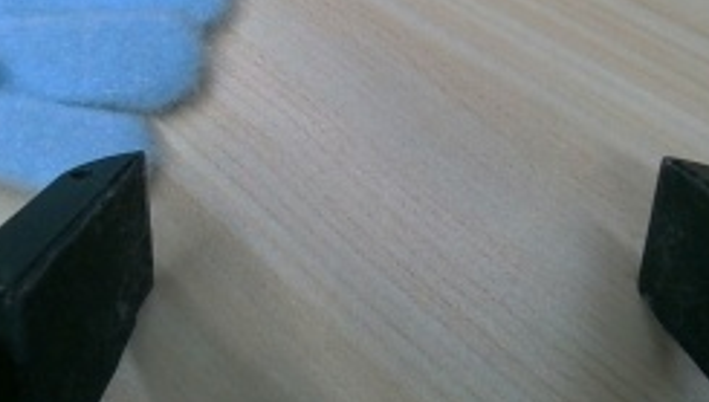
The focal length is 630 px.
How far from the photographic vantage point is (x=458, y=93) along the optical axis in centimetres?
12.0

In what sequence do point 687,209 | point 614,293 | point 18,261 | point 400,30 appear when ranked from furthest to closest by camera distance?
point 400,30 > point 614,293 > point 687,209 > point 18,261

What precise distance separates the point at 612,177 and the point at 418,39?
0.148 ft

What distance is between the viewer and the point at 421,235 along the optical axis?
108 mm

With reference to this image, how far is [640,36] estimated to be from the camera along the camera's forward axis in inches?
5.00

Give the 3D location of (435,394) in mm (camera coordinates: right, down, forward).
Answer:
(12, 29, 98)

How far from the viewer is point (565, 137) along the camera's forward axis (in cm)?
11.7

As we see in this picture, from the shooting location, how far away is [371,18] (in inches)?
4.98

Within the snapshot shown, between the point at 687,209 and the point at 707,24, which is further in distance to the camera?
the point at 707,24

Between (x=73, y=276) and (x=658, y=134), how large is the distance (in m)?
0.10

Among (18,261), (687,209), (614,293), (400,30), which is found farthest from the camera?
(400,30)

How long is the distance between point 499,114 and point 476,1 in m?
0.03

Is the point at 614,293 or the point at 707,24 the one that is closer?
the point at 614,293

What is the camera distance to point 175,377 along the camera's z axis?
97 millimetres

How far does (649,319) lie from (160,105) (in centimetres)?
9.0

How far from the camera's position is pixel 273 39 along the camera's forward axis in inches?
4.87

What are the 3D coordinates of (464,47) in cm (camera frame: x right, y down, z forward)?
(2.2, -3.1, 12.4)

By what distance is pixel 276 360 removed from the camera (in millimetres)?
99

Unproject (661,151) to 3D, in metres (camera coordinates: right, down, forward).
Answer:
(0.056, -0.009, 0.117)

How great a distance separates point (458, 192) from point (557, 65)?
35mm

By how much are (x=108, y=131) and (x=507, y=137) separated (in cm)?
7.2

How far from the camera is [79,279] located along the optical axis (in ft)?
0.22
